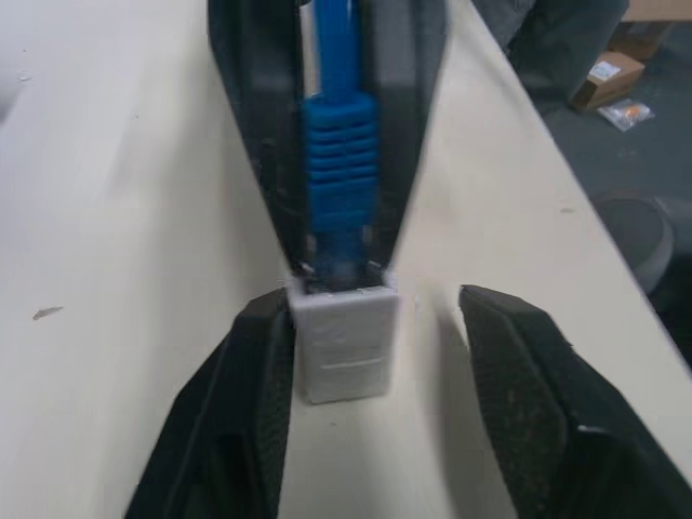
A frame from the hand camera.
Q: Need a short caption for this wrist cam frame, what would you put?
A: Blue cable plugged into a white connector
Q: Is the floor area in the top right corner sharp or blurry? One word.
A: Blurry
Q: Calculate the distance from the spot at pixel (303, 359) to the white coupler at (343, 344). Round it.
A: 1 cm
Q: Can you tell how far the spot at pixel (78, 463) is from the camera? Round it.
A: 9 cm
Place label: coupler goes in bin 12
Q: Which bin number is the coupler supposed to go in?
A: The coupler goes in bin 12.
Q: Depth of the spot at pixel (316, 446) from the viewer? Round it.
A: 9 cm
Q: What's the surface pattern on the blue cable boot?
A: Horizontal ridges
